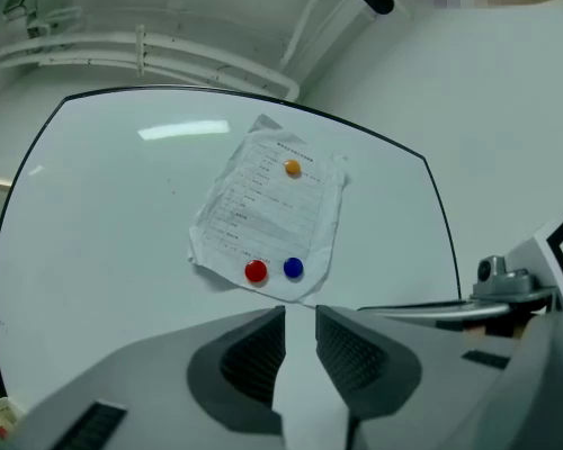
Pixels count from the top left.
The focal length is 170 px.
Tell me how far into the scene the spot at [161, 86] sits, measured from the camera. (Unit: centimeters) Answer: 28.8
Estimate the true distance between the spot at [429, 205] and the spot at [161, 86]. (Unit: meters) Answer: 0.786
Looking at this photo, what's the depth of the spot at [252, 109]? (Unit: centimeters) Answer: 32.5
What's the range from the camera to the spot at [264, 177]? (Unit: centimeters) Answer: 27.7
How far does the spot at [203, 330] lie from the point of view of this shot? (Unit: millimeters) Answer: 77
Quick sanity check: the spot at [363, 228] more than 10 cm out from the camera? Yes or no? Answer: yes
